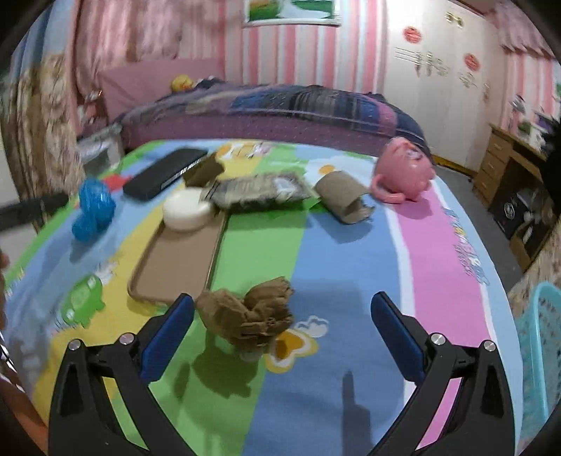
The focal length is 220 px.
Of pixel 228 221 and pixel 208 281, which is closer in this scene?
pixel 208 281

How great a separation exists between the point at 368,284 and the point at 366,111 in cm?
96.6

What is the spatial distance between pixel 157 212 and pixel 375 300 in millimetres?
254

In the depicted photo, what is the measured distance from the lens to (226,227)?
0.22 meters

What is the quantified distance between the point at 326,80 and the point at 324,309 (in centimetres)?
299.8

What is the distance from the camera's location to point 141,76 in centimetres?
133.8

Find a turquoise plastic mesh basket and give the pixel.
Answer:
[542,351]

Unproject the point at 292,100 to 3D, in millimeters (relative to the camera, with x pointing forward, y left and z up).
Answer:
(942, -54, 645)

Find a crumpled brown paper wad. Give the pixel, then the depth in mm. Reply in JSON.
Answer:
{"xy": [249, 317], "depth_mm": 108}

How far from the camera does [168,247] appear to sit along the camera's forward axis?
19.0 cm

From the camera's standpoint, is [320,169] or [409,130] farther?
[409,130]

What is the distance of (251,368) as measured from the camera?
0.12 m

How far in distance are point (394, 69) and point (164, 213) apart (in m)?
2.44

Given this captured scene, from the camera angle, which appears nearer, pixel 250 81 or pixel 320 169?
pixel 320 169

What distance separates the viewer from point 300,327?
140 millimetres

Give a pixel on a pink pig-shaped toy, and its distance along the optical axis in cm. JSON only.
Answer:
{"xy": [403, 174], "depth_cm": 24.3}

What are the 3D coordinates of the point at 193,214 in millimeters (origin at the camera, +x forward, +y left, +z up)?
(203, 87, 16)

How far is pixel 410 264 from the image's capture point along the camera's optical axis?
0.18 metres

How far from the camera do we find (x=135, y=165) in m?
0.36

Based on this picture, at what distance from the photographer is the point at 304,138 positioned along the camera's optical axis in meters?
0.98
